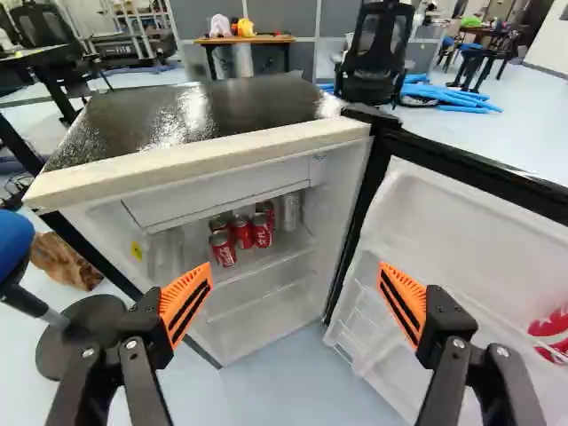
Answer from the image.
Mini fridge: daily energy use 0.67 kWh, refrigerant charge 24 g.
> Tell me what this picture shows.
A gripper with orange fingers faces a small open fridge with cans on its shelf, in a room with office chairs, tables and a pale floor.
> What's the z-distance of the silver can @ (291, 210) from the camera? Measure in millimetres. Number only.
639
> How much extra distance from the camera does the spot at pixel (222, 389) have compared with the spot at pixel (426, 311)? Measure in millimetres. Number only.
579
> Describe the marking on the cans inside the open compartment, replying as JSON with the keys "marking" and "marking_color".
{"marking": "lettering", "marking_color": "white"}
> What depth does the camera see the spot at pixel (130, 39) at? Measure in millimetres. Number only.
3644
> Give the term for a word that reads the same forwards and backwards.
A palindrome
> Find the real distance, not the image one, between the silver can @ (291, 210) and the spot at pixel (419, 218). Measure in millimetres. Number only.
368
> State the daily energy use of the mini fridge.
The mini fridge uses 0.67 kWh of energy per day.
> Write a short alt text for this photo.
An open mini fridge holding a few drink cans, seen between two orange-tipped gripper fingers.
